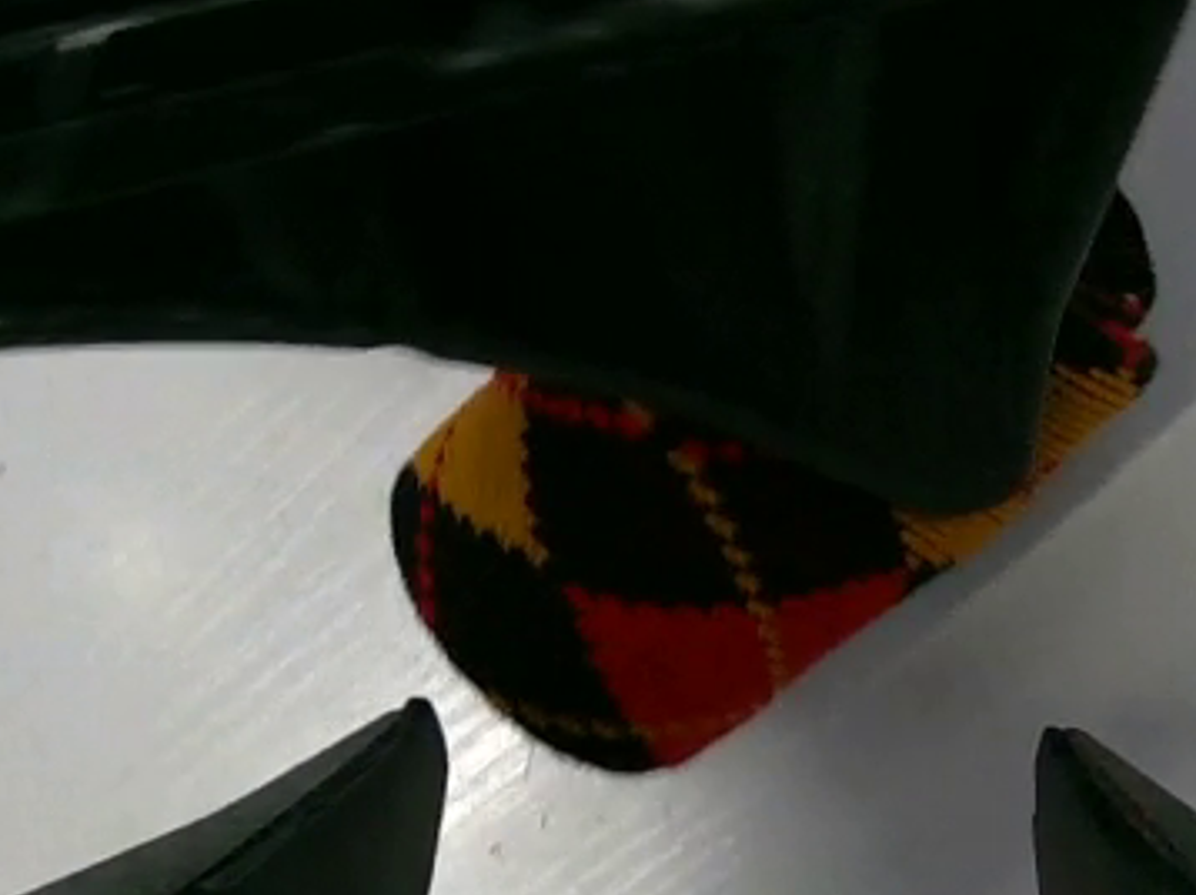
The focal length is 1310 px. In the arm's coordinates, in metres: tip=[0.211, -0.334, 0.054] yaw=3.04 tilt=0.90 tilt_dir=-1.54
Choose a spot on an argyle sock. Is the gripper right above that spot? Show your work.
Argyle sock: pixel (679, 589)
Spot straight below the gripper: (797, 722)
Offset right in the image ≈ -0.005 m
Offset up in the image ≈ 0.019 m
Image right, in the arm's axes = (cos(yaw), sin(yaw)) = (cos(3.04), sin(3.04)) = (-0.995, 0.101)
Image up, in the arm's axes = (-sin(yaw), cos(yaw)) = (-0.101, -0.995)
Move = offset right · image right + offset up · image up = -0.005 · (-0.995, 0.101) + 0.019 · (-0.101, -0.995) = (0.003, -0.019) m
New position = tip + move = (0.211, -0.334) + (0.003, -0.019) = (0.214, -0.353) m
Length of the move = √(0.003² + (-0.019)²) = 0.019 m
Lined up (within 0.02 m)? 0.019 < 0.02, so yes
